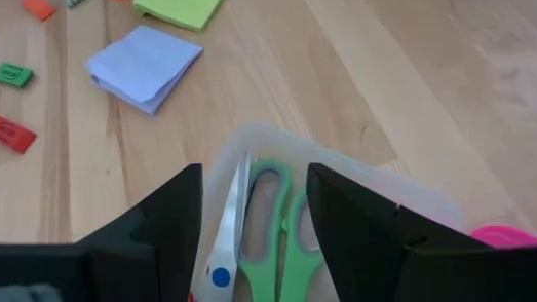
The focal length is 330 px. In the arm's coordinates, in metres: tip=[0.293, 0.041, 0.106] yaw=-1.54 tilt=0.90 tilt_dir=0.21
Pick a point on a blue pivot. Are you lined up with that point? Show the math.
Blue pivot: at (221, 276)
Where the gripper would land, going straight down: (278, 235)
Offset right in the image ≈ -0.035 m
Offset up in the image ≈ -0.022 m
Image right, in the arm's axes = (cos(yaw), sin(yaw)) = (cos(-1.54), sin(-1.54)) = (0.031, -1.000)
Image up, in the arm's axes = (-sin(yaw), cos(yaw)) = (1.000, 0.031)
Move = offset right × image right + offset up × image up = -0.035 × (0.031, -1.000) + (-0.022) × (1.000, 0.031) = (-0.023, 0.034) m
Goal = tip + move = (0.293, 0.041) + (-0.023, 0.034) = (0.270, 0.075) m
Length of the move = √((-0.023)² + 0.034²) = 0.041 m
Lined up (within 0.02 m)? 0.041 ≥ 0.02, so no
